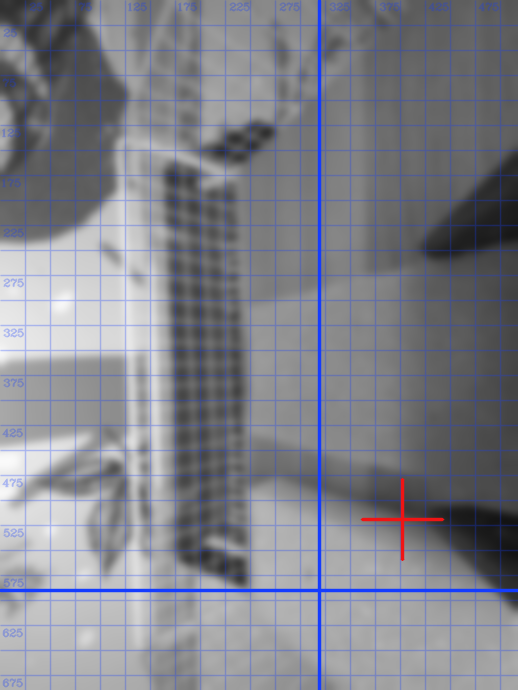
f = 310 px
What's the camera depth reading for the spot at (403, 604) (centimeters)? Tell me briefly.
The spot at (403, 604) sits about 9.2 cm away.
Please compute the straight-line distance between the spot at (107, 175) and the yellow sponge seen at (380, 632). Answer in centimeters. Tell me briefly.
Looks like 43.4 cm.
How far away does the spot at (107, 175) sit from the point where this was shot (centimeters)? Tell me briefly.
36.4 cm.
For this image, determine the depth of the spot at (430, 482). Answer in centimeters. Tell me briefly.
11.0 cm.
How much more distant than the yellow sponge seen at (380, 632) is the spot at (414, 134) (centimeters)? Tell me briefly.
It's 3.1 cm farther away.
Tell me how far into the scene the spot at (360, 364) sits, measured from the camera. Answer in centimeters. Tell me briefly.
It's roughly 11.5 cm from the lens.
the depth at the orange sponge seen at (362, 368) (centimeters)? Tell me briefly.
Approximately 11.4 cm.
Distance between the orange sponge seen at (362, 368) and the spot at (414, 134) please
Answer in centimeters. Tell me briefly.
Roughly 9.0 cm.
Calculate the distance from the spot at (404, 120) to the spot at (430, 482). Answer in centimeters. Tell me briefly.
About 13.8 cm apart.
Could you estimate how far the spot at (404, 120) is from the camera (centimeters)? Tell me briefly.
It's about 13.1 cm away.
